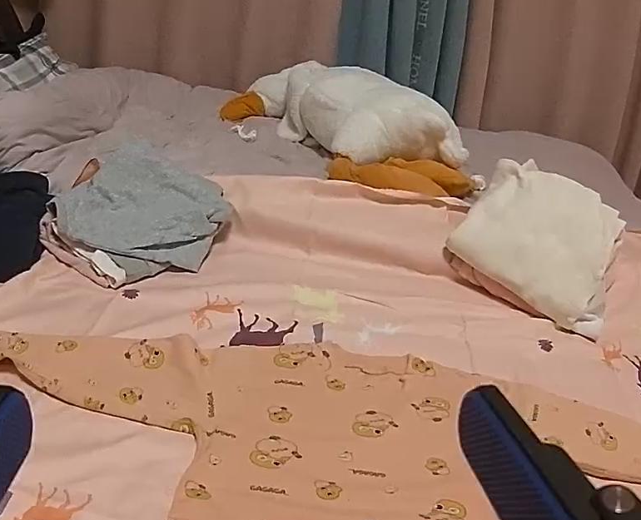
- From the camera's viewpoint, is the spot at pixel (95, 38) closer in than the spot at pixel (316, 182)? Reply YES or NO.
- NO
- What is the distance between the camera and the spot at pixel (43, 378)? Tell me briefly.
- Approximately 49.2 cm.
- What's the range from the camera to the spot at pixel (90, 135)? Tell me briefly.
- It's about 102.7 cm away.
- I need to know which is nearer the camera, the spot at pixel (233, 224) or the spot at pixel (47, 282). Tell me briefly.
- The spot at pixel (47, 282) is in front.
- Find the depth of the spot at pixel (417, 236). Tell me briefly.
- 84.6 cm, roughly.
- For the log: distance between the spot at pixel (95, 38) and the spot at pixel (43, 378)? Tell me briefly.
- 135.3 cm
